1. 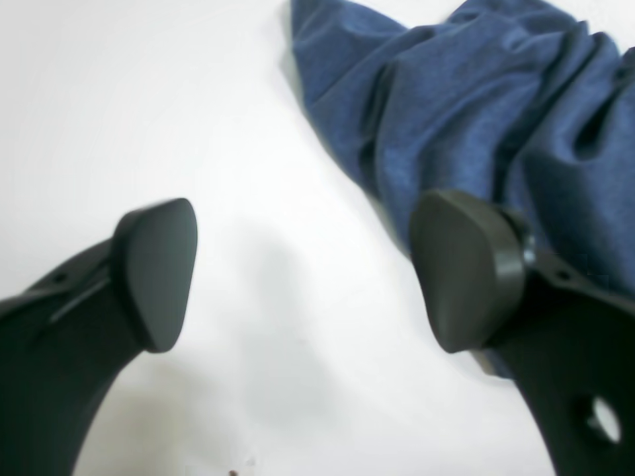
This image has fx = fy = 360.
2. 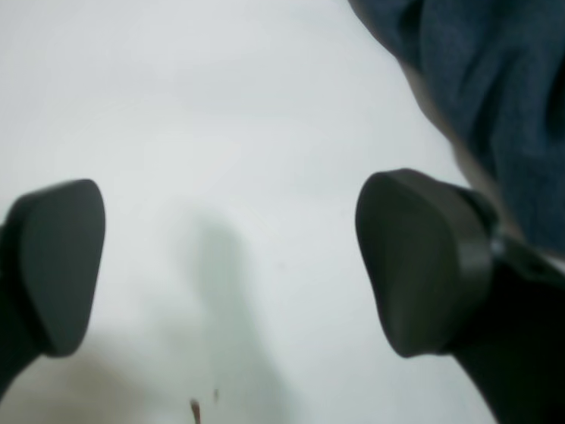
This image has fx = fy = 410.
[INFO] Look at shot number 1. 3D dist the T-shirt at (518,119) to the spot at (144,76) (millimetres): 312
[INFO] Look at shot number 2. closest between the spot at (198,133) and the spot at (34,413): spot at (34,413)
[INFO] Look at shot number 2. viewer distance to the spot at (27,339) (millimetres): 76
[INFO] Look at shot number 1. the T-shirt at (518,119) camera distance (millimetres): 215
